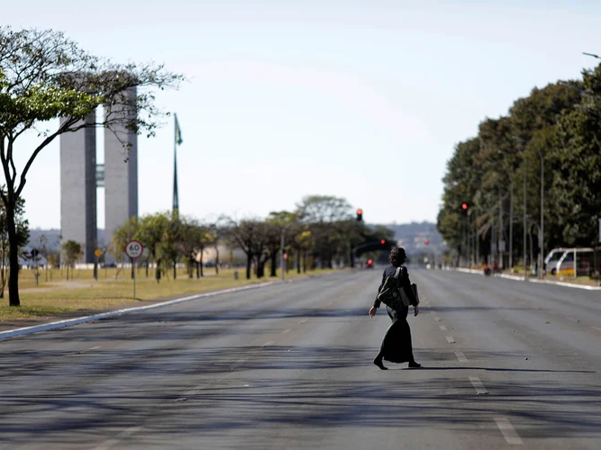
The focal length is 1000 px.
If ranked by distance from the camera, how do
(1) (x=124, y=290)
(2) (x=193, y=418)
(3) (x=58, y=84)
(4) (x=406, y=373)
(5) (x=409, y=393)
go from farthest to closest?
(1) (x=124, y=290), (3) (x=58, y=84), (4) (x=406, y=373), (5) (x=409, y=393), (2) (x=193, y=418)

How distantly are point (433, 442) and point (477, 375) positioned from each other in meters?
5.08

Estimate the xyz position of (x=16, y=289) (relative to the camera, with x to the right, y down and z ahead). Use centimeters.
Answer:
(-965, 219, 3391)

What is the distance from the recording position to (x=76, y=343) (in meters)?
20.5

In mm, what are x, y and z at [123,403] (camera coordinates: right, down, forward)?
(-1983, 2008, 11193)

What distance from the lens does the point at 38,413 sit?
1055 centimetres

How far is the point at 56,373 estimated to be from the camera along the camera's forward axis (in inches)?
577

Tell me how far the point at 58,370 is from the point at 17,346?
522 cm

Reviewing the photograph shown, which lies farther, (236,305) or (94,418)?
(236,305)

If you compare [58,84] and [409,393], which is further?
[58,84]

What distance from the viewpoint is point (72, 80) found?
118ft

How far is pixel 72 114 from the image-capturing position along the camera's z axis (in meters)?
31.9

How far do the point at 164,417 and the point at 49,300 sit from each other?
103ft

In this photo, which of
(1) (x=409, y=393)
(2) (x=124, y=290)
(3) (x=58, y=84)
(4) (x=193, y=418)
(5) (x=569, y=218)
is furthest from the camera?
(5) (x=569, y=218)

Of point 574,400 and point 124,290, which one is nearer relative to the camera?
point 574,400

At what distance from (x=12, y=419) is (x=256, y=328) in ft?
46.6

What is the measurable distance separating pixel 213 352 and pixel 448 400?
7.21 meters

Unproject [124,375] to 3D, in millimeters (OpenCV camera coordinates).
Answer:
(-2484, 2134, 14095)

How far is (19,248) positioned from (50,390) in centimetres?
3383

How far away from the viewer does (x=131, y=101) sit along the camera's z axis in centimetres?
3698

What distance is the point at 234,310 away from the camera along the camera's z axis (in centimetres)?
3383

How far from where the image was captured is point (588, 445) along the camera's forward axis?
845 centimetres

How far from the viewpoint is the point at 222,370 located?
47.9 feet
